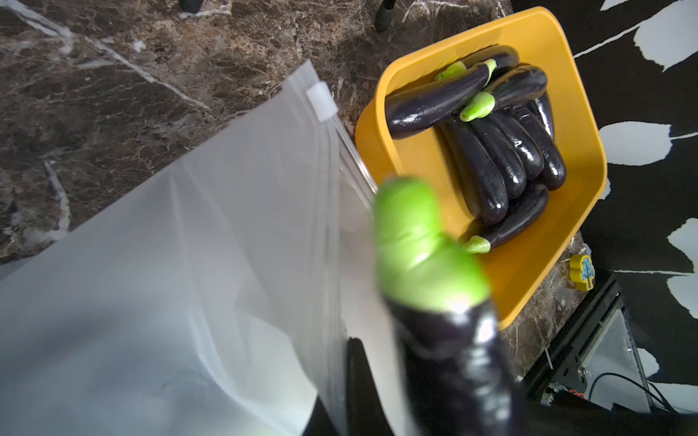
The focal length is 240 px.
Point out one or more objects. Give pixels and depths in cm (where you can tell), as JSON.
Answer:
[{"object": "desk", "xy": [113, 94], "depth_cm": 18.0}, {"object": "yellow bin", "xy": [547, 56], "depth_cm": 34.5}, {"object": "zip-top bag", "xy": [188, 245]}]

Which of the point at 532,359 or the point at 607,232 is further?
the point at 607,232

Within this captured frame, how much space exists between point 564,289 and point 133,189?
1.941 ft

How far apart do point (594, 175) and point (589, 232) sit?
200mm

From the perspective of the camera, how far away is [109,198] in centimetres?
17.4

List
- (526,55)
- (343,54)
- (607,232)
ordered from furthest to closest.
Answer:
1. (607,232)
2. (526,55)
3. (343,54)

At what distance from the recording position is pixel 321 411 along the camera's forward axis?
0.207ft

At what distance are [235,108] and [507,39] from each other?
1.170ft

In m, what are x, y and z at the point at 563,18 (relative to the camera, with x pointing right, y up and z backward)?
(0.393, 0.320, -0.432)

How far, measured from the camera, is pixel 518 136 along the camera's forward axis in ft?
1.04

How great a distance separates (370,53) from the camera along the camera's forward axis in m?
0.28

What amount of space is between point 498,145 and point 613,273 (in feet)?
1.43

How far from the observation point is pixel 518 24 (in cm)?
30.5

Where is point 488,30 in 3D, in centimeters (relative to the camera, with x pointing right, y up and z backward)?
(15.8, 18.5, -26.5)

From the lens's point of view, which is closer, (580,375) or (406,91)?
(406,91)

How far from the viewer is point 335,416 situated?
0.06 metres

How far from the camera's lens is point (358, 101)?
27.0cm

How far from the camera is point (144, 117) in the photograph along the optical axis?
18.7 centimetres
